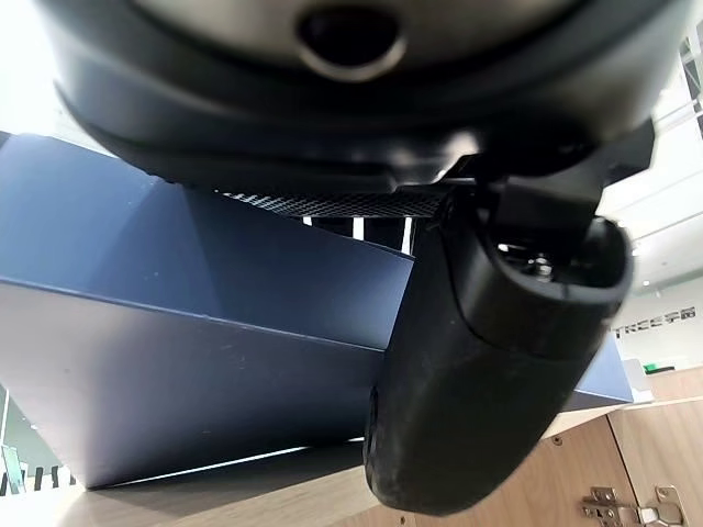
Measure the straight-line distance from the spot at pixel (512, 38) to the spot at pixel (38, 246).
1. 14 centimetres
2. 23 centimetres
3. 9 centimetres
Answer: 3
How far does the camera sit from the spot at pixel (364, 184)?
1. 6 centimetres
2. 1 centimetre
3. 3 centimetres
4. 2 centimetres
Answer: 1
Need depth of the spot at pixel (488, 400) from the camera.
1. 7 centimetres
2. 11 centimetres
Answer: 1
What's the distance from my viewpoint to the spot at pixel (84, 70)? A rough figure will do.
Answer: 5 centimetres
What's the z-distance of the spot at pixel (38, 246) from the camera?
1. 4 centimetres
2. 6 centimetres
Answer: 2
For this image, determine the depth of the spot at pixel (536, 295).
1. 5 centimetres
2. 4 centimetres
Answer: 1
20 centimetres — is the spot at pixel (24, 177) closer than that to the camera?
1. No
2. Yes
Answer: 2
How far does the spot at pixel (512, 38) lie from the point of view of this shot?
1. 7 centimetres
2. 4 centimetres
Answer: 2
